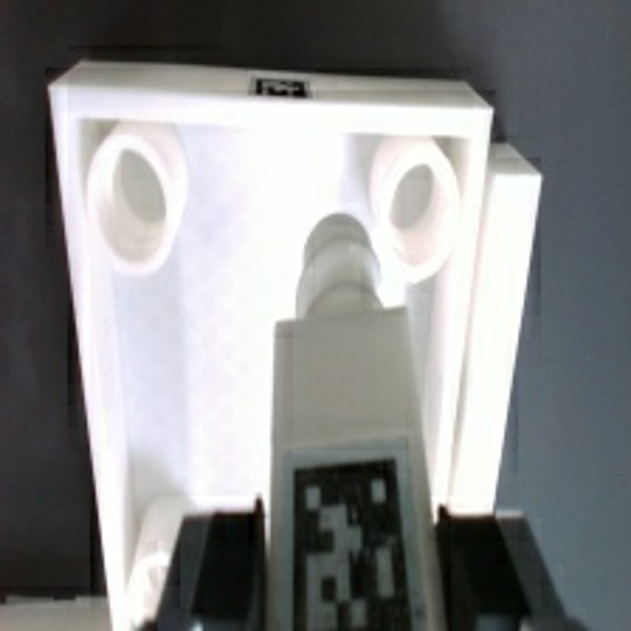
Prompt: What's the spatial distance between pixel <452, 339> and pixel <480, 232> in centimetres? Use a full sentence.
Response: Pixel <452, 339> and pixel <480, 232> are 3.0 centimetres apart.

Prompt: If I'm looking through this camera, how far away is pixel <12, 488> in centimetres? Use a full sentence.
Response: The camera depth at pixel <12, 488> is 22.7 centimetres.

Prompt: Range to pixel <66, 347> in centimetres? Use a full sentence.
Response: The z-distance from the camera to pixel <66, 347> is 21.1 centimetres.

Prompt: depth from camera for pixel <480, 232>
Give it in centimetres. Use a full sentence.
Response: Relative to the camera, pixel <480, 232> sits at a depth of 19.2 centimetres.

